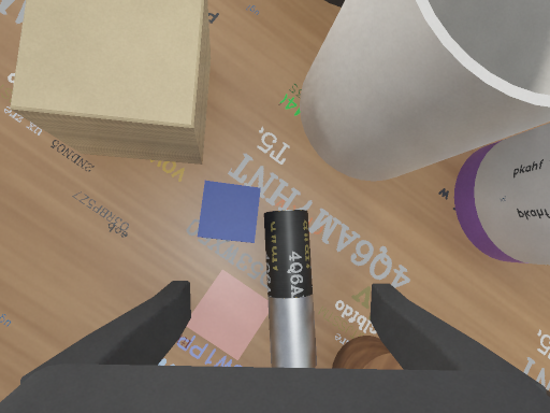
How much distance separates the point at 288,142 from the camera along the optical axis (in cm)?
17.2

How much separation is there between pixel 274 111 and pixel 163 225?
0.080m

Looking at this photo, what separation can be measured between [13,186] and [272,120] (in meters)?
0.124

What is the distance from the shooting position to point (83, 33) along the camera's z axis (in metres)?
0.107

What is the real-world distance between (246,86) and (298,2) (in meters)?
0.057

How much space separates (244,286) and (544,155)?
14.1 centimetres

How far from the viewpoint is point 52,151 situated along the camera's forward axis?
153mm

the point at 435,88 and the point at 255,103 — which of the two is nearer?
the point at 435,88

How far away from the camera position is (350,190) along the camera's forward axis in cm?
17.5

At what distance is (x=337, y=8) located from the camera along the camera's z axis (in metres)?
0.185

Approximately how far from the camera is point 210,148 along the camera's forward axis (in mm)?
165

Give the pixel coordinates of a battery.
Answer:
(290,289)

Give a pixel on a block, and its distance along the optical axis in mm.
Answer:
(229,212), 140 mm

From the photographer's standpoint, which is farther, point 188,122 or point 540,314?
point 540,314

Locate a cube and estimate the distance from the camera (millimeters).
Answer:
[117, 75], 107 millimeters

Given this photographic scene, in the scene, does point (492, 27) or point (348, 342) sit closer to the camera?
point (492, 27)

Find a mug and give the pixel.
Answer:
[424,83]

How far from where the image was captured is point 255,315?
0.527ft

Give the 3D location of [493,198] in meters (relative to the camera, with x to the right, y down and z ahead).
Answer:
(0.104, -0.004, 0.157)

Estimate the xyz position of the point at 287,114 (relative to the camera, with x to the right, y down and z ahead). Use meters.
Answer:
(0.006, -0.048, 0.173)

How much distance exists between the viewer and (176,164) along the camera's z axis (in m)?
0.162
